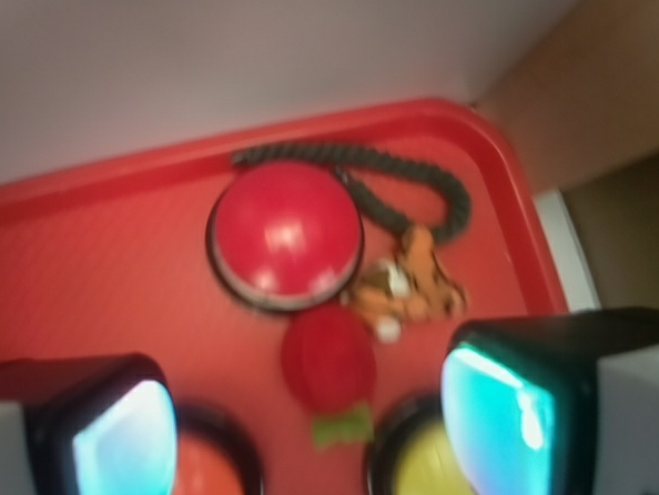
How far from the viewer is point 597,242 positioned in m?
0.235

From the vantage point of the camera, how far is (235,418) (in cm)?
18.8

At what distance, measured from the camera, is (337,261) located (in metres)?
0.174

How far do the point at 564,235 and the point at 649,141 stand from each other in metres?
0.103

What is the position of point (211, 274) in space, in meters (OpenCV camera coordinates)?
(-0.064, 0.015, 0.197)

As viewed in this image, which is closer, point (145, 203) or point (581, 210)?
point (145, 203)

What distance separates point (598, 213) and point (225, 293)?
236mm

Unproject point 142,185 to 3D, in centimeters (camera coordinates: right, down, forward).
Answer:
(-10.2, -3.4, 19.4)

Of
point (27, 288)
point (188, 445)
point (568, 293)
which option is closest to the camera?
point (188, 445)

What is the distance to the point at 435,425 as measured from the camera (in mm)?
176

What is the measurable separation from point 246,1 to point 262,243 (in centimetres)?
9.5

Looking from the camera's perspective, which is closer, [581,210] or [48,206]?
[48,206]

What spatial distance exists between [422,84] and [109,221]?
0.624 ft

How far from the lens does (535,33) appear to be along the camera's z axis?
0.180 metres

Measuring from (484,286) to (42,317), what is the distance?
0.818 ft

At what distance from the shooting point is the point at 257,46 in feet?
0.477

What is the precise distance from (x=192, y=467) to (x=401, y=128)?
8.25 inches

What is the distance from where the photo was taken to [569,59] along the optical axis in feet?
0.571

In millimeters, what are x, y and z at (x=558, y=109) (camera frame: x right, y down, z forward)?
(121, -73, 189)

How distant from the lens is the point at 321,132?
206 mm

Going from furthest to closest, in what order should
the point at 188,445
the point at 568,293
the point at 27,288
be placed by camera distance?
the point at 568,293
the point at 27,288
the point at 188,445

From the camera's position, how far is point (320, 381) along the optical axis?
0.158 meters

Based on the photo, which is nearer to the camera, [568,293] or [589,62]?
[589,62]
